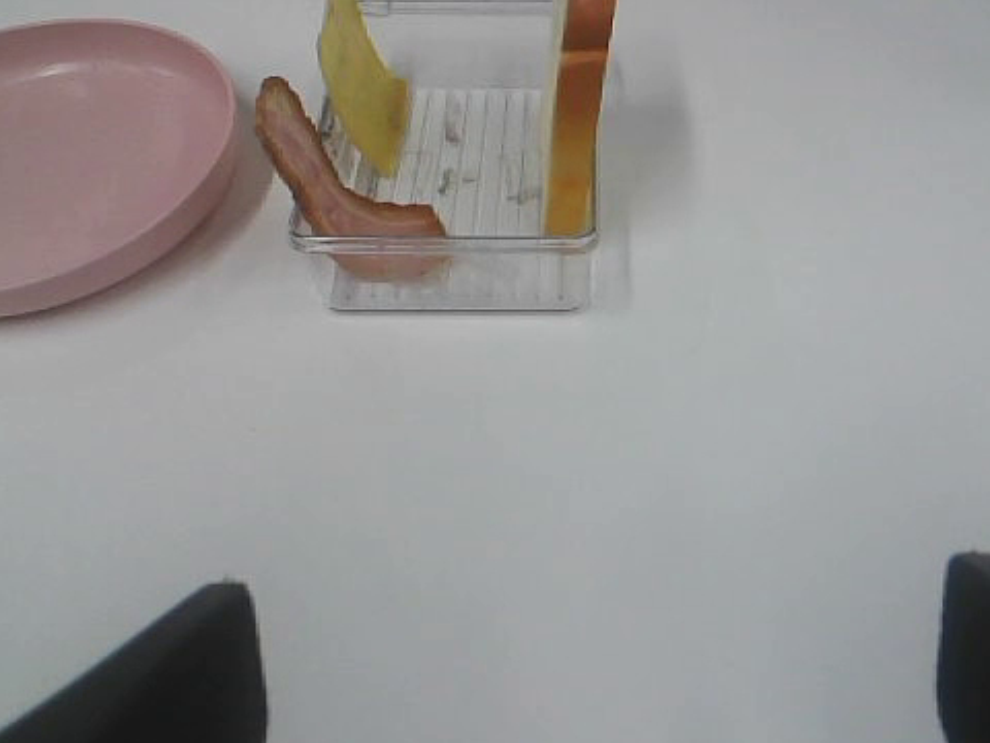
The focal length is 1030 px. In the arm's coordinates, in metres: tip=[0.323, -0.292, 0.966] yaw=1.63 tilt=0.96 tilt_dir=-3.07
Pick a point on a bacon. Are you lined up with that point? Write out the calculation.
Bacon: at (331, 207)
Going straight down, the gripper lands: below the image
Gap right in the image ≈ -0.106 m
Gap up in the image ≈ 0.270 m
Image right, in the arm's axes = (cos(yaw), sin(yaw)) = (cos(1.63), sin(1.63)) = (-0.059, 0.998)
Image up, in the arm's axes = (-sin(yaw), cos(yaw)) = (-0.998, -0.059)
Move = gap right × image right + gap up × image up = -0.106 × (-0.059, 0.998) + 0.270 × (-0.998, -0.059) = (-0.263, -0.122) m
Target = tip + move = (0.323, -0.292) + (-0.263, -0.122) = (0.060, -0.414) m
Distance to move = √((-0.263)² + (-0.122)²) = 0.290 m
Lined up (within 0.02 m)? 0.290 ≥ 0.02, so no
